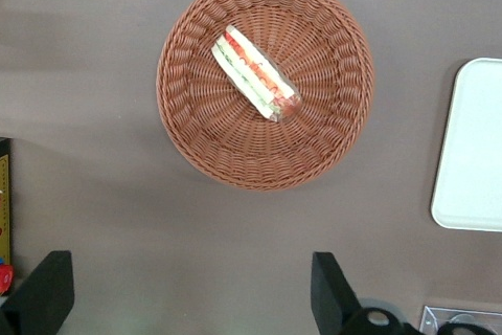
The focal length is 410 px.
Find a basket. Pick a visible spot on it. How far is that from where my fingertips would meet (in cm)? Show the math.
Where the fingertips would meet: pixel (195, 258), depth ~ 16.3 cm
Basket: pixel (307, 32), depth ~ 57.4 cm
Ahead = object depth - fingertip depth = 57.4 - 16.3 = 41.1 cm
Right of the fingertips ~ 12.9 cm
Down from the fingertips ~ -18.7 cm
Straight-line distance = sqrt(ahead**2 + right**2 + down**2) = sqrt(41.1**2 + 12.9**2 + (-18.7)**2) = 47.0 cm
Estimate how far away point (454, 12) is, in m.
0.575
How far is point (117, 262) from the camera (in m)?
0.672
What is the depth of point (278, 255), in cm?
66.1
